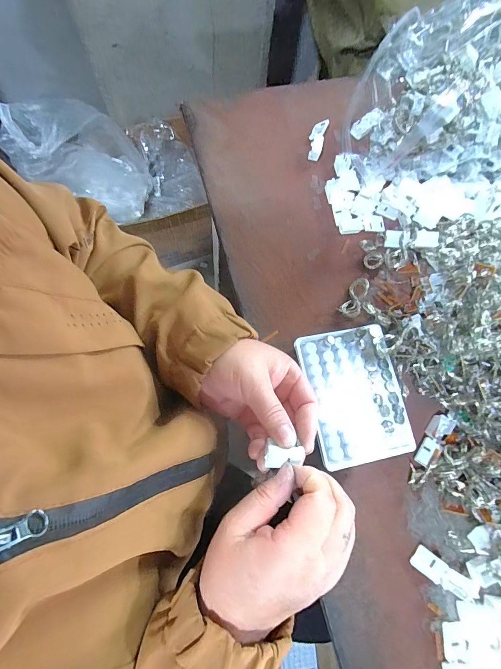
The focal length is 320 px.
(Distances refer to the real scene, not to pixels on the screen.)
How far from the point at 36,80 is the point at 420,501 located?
4.665 ft

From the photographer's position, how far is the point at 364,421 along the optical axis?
1.036 ft

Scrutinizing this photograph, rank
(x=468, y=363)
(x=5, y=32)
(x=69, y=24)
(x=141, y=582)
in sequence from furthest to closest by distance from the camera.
(x=5, y=32), (x=69, y=24), (x=468, y=363), (x=141, y=582)

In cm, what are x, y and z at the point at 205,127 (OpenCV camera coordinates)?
(-5.8, -26.4, 40.5)

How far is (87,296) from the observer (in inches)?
8.65

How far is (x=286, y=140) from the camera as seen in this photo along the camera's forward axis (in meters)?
0.412

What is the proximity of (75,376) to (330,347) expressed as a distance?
0.770 ft

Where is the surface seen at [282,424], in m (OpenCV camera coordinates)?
(0.023, 0.065, 0.229)

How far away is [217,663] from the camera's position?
6.94 inches

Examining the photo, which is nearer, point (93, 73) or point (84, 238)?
point (84, 238)

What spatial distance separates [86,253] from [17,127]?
2.310ft

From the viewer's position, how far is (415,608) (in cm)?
29.1

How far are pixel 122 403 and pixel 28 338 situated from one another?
7.0 centimetres

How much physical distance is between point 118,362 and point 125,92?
1.060 metres

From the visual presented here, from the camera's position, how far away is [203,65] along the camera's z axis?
0.858 meters

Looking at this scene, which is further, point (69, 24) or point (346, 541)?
point (69, 24)

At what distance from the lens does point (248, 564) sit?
187mm

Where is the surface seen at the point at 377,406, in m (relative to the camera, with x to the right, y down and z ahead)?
(0.128, 0.072, 0.318)

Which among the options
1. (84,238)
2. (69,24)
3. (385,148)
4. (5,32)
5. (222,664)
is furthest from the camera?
(5,32)

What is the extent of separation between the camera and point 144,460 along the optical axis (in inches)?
7.28

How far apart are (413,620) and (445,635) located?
0.093 feet

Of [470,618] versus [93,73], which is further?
[93,73]

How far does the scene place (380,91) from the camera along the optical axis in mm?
396
